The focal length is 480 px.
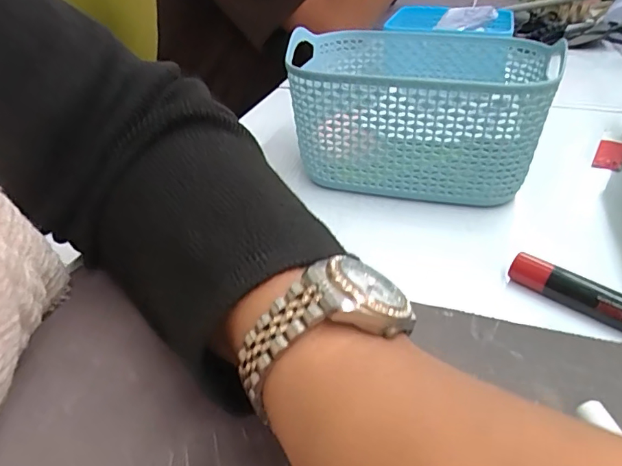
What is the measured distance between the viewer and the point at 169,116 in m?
0.23

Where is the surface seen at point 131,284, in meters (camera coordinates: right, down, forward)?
(-0.088, 0.025, 0.240)

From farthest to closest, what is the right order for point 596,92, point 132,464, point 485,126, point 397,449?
point 596,92
point 485,126
point 132,464
point 397,449

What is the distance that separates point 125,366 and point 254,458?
0.238 feet

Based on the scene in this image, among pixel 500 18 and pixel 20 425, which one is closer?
pixel 20 425

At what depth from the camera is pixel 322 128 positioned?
300 millimetres

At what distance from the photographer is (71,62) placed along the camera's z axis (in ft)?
0.68

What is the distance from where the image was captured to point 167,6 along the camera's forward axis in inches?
30.25

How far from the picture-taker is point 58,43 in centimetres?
20.4

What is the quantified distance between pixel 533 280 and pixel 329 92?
0.15m

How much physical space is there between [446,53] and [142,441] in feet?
1.06

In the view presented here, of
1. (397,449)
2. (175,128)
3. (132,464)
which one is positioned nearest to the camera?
(397,449)

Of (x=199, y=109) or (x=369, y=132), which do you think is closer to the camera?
(x=199, y=109)

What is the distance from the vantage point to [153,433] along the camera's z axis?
181 millimetres

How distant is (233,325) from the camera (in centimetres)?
15.1

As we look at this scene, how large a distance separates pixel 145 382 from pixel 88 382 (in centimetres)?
2.3

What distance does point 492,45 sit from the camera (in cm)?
34.4

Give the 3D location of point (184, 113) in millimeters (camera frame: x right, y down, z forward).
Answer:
(-60, -57, 232)

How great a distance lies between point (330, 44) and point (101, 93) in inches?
8.00

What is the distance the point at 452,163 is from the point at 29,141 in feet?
0.71

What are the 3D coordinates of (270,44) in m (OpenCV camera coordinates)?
(-0.056, -0.265, 0.677)

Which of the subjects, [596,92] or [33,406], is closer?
[33,406]

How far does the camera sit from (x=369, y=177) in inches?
12.24
